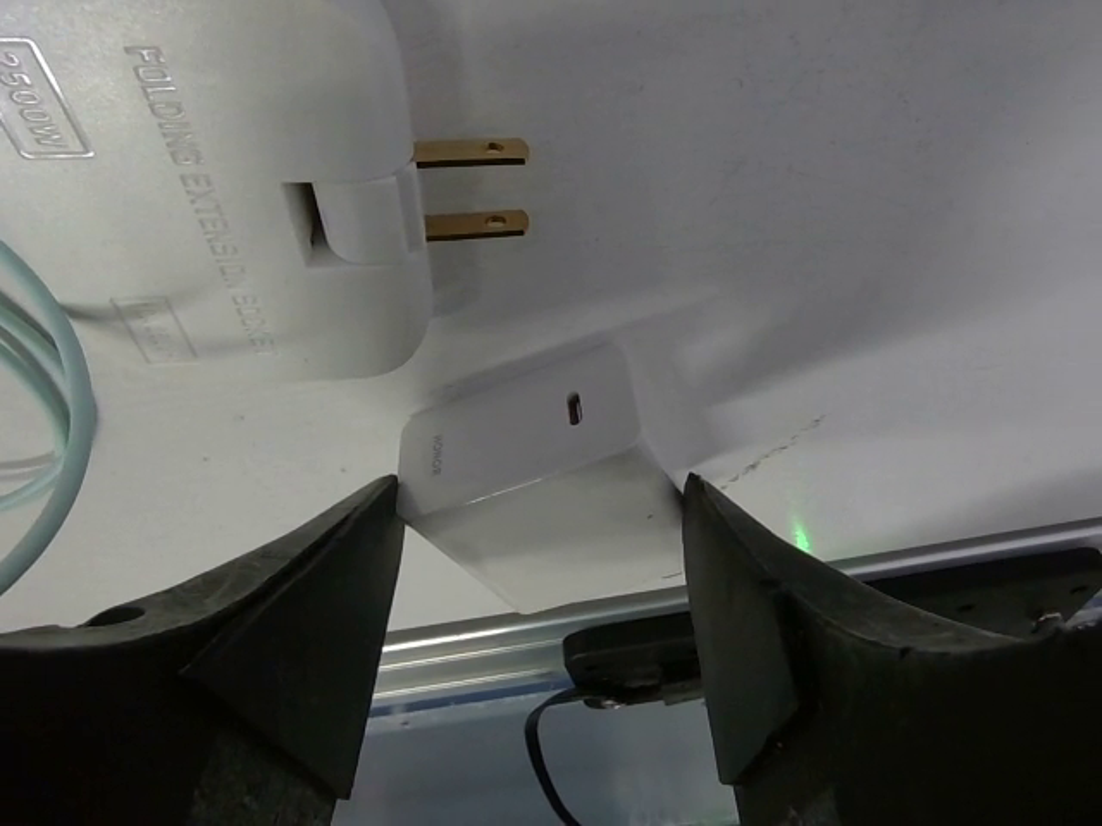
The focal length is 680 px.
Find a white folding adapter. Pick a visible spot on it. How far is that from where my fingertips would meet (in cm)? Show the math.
Where the fingertips would meet: pixel (540, 493), depth ≈ 14.9 cm
White folding adapter: pixel (534, 480), depth ≈ 13.1 cm
Ahead = object depth - fingertip depth = 13.1 - 14.9 = -1.8 cm
Right of the fingertips ≈ -0.1 cm
Down from the fingertips ≈ -0.5 cm
Straight-line distance = sqrt(ahead^2 + right^2 + down^2) = sqrt((-1.8)^2 + (-0.1)^2 + (-0.5)^2) = 1.9 cm
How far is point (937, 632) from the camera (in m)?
0.067
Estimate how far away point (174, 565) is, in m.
0.196
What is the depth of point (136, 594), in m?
0.207
